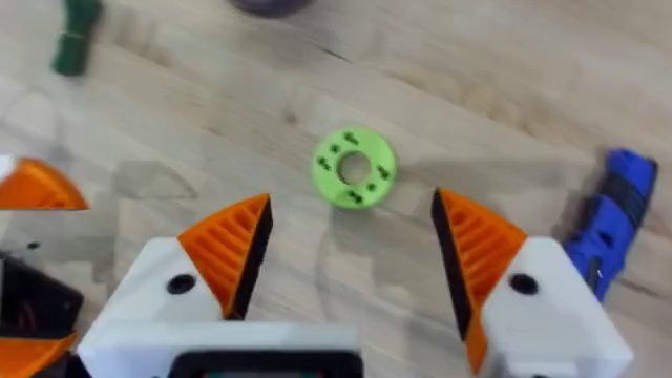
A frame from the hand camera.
The breadth of the lime green disc at [351, 195] is about 0.089 metres.
The image puts the lime green disc at [351, 195] at a depth of 0.409 metres.
